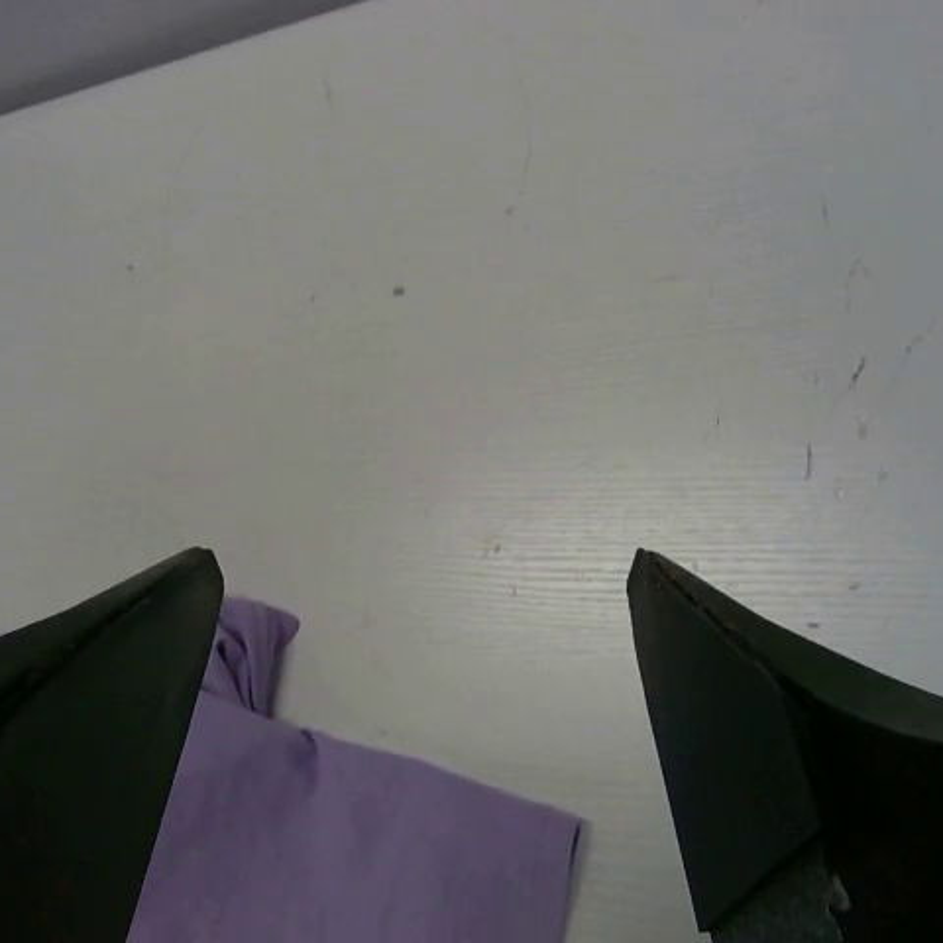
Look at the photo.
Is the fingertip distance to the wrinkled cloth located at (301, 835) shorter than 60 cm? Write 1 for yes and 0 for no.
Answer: 1
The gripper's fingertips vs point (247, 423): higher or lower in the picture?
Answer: lower
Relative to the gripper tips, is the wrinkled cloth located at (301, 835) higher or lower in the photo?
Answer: lower
